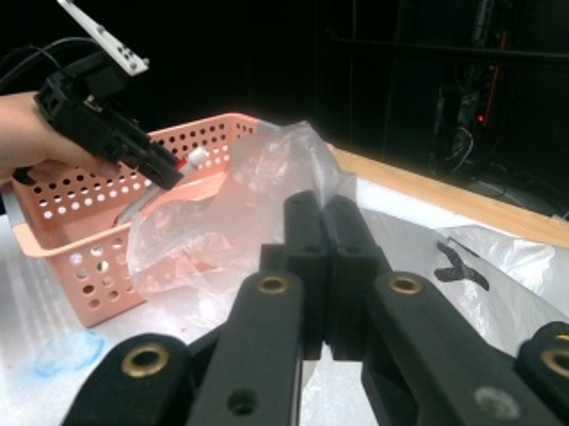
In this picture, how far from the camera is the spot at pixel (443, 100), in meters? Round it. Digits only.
1.76
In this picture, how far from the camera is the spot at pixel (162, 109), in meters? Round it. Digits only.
1.19
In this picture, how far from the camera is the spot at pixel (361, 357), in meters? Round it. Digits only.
0.08
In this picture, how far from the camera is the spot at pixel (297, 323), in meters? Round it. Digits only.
0.06
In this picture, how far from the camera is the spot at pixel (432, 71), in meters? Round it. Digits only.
1.51
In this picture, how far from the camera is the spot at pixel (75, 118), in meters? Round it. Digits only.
0.32
